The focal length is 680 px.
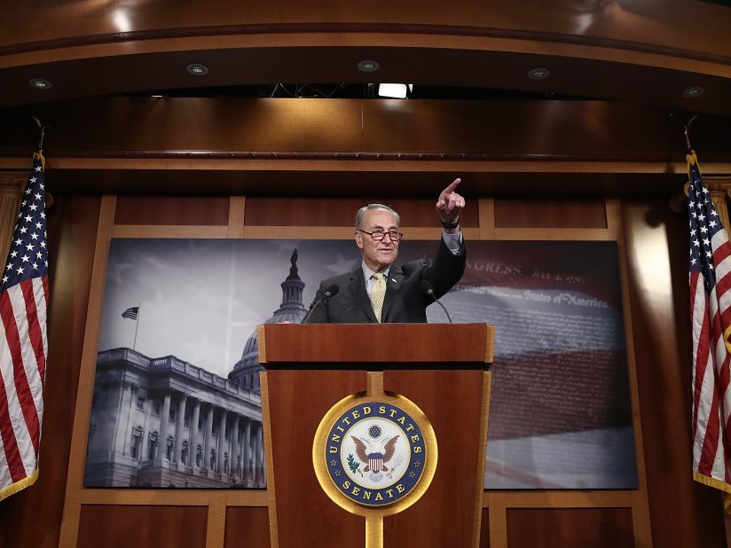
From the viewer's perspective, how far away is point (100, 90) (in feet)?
13.1

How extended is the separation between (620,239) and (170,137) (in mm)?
3095

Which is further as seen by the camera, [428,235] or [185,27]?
[428,235]

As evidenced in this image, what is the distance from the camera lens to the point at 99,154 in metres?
4.43

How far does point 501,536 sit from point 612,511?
70 centimetres

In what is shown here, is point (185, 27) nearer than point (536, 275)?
Yes

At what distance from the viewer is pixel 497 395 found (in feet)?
14.0

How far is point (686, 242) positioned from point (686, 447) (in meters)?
1.38

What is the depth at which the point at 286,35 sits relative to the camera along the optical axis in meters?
3.61

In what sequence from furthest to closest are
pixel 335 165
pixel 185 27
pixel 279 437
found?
pixel 335 165 > pixel 185 27 > pixel 279 437

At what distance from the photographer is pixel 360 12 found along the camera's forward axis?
3605mm

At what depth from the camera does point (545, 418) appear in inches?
167

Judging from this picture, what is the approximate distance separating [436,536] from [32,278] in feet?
10.7

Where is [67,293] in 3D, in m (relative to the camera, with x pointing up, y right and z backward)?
(-0.13, -1.98, -4.56)

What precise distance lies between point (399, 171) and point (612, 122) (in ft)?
4.82

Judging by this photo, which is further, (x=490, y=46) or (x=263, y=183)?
(x=263, y=183)

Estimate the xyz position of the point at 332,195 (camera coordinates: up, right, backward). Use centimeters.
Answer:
(55, -23, -473)

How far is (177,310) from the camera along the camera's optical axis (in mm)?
4473

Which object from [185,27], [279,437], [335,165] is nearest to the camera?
[279,437]

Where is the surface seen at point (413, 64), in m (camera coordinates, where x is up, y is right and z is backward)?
(1.16, 0.27, -3.74)

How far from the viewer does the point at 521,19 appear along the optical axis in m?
3.61

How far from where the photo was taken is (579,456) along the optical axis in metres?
4.18

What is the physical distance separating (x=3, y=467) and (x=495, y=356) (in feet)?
9.63
